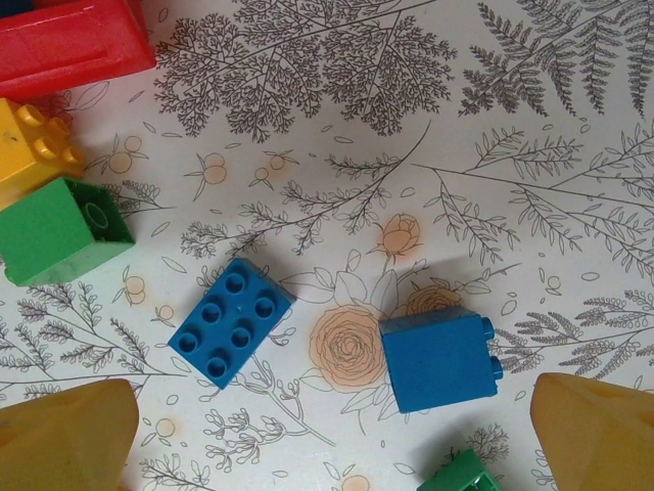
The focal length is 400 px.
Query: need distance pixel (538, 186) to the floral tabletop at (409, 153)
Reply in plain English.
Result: The distance separating pixel (538, 186) and the floral tabletop at (409, 153) is roughly 0.061 m.
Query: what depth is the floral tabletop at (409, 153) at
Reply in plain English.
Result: The range from the camera to the floral tabletop at (409, 153) is 0.187 m.
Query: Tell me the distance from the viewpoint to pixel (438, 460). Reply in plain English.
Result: The estimated depth of pixel (438, 460) from the camera is 0.182 m.
